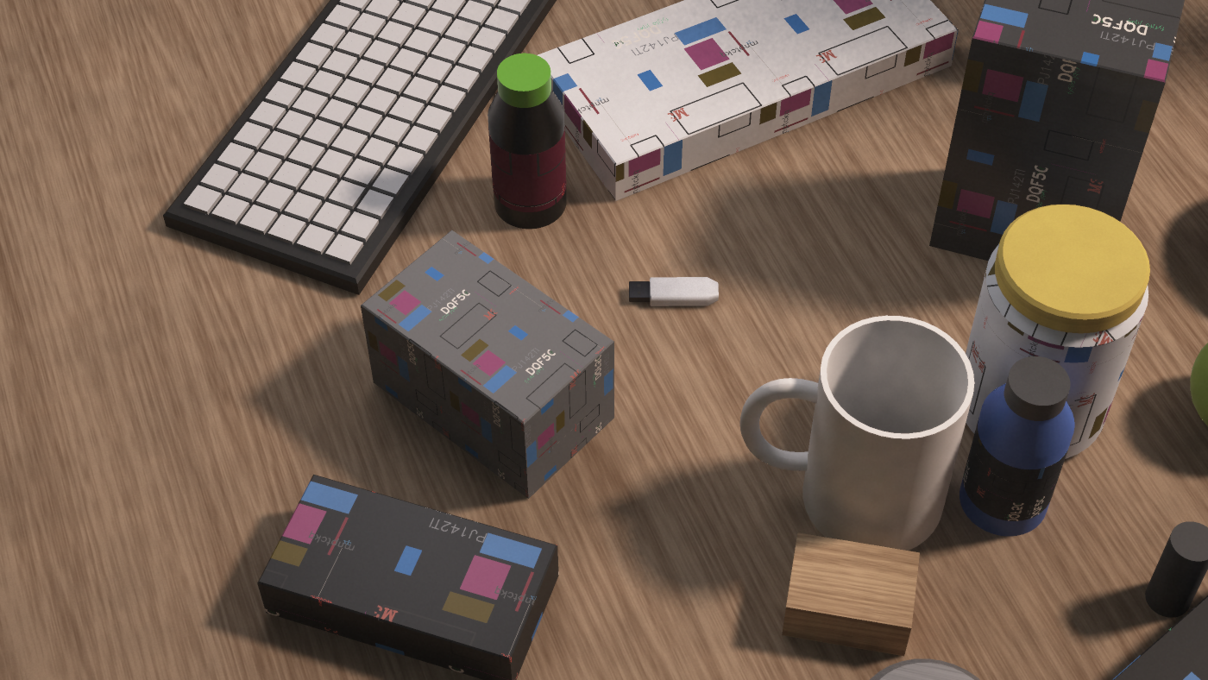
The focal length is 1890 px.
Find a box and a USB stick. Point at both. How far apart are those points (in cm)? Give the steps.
Box: pixel (411, 580), depth ≈ 94.0 cm
USB stick: pixel (675, 292), depth ≈ 108.1 cm
Gap across the image ≈ 20.1 cm
Depth gap = 108.1 - 94.0 = 14.1 cm
Total distance = √(gap across the image² + depth gap²) = √(20.1² + 14.1²) = 24.6 cm
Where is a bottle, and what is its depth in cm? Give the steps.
Pixel: (527, 144)
Opposite edges: (489, 143), (565, 139)
Apparent size = √((565 - 489)² + (143 - 139)²) = 76 px
Physical size ≈ 4.3 cm
Depth = focal length · physical size / apparent size = 1890 · 4.3 / 76 = 106.9 cm
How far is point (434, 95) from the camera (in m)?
1.171
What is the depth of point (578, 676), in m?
0.943
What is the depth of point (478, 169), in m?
1.152
